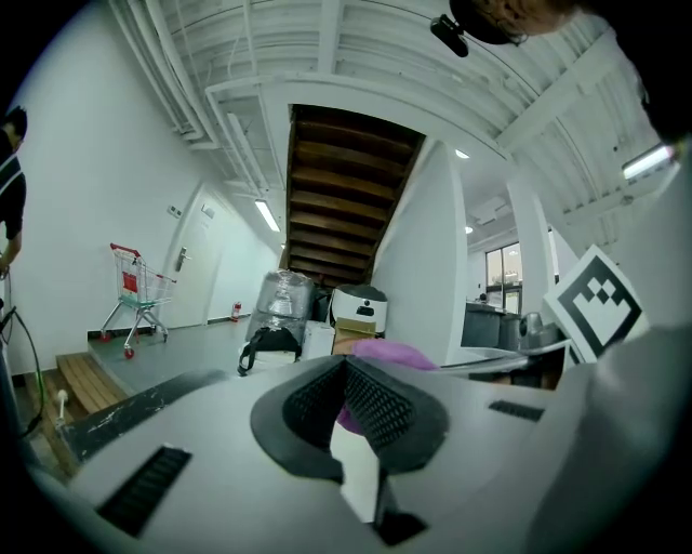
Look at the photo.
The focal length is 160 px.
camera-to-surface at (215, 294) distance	2.54m
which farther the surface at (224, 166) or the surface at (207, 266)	the surface at (207, 266)
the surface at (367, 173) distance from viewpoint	1.57m
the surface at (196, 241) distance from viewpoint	1.86m
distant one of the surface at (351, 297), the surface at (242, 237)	the surface at (242, 237)
